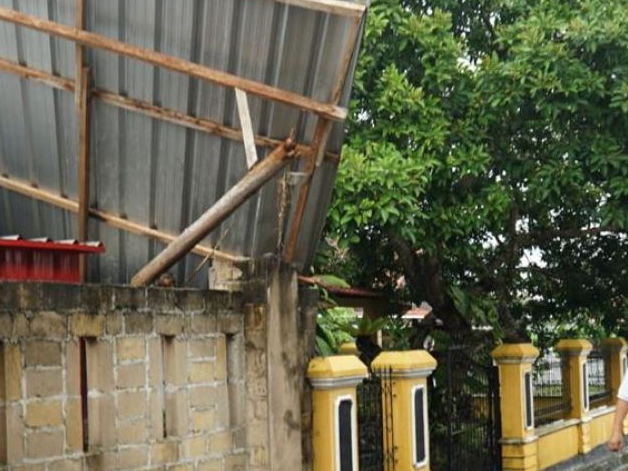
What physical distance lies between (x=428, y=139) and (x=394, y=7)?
187 centimetres

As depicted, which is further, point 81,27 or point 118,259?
point 118,259

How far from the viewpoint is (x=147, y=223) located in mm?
10912

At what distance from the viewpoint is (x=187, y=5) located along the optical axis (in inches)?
364

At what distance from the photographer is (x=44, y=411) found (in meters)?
6.01

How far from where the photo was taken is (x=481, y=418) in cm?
1376

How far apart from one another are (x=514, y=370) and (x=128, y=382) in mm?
7915

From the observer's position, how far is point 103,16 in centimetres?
952

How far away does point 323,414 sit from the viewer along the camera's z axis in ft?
27.8

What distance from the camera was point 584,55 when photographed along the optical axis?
14.2 metres

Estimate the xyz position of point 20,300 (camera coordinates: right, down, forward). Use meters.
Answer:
(-1.50, 0.33, 5.90)

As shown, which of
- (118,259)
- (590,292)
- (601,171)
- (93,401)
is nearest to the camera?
(93,401)

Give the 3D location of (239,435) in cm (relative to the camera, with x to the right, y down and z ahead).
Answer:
(-50, 136, 782)

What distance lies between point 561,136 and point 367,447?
20.1 ft

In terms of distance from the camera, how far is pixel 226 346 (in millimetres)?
7746

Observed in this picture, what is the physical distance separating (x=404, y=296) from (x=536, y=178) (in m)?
2.95

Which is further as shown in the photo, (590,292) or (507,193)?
(590,292)

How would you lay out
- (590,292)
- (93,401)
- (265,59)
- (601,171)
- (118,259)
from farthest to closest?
(590,292) → (601,171) → (118,259) → (265,59) → (93,401)

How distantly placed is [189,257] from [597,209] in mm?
6893

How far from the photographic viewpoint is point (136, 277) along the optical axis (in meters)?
9.43

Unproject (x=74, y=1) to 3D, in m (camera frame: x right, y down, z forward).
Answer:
(-1.95, -1.91, 9.50)

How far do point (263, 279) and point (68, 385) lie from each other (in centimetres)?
204

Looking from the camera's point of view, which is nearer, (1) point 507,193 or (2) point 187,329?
(2) point 187,329
